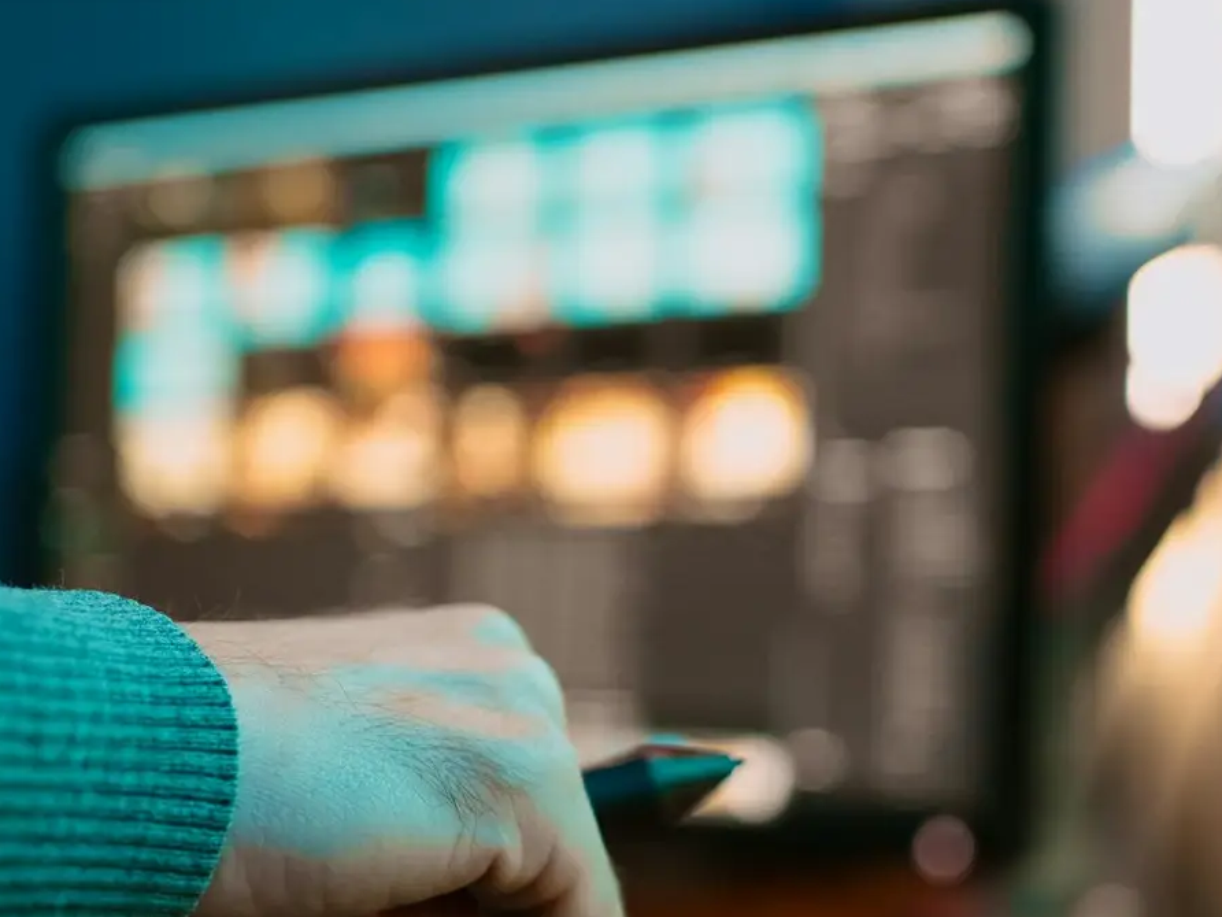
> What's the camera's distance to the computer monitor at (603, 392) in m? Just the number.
1.29
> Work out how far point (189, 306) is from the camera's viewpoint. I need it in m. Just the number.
1.37
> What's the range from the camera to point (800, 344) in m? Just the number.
1.25
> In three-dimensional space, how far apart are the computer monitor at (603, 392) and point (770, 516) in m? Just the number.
0.09
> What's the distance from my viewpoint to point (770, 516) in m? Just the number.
1.26
